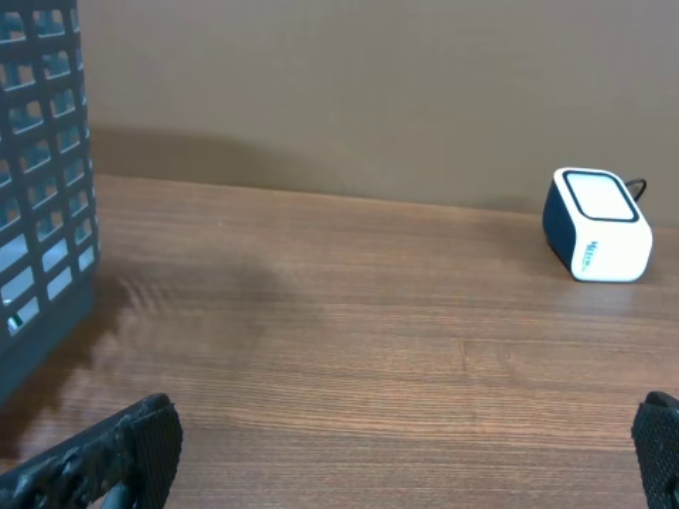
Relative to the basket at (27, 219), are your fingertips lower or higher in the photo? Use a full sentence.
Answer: In the photo, the fingertips appear lower than the basket at (27, 219).
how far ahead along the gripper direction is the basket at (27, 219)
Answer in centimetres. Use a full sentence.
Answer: In the gripper's forward direction, the gap from the tips to the basket at (27, 219) measures 19.0cm.
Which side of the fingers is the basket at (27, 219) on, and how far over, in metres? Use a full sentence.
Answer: To line the gripper up with the basket at (27, 219), it needs to move 0.235m left.
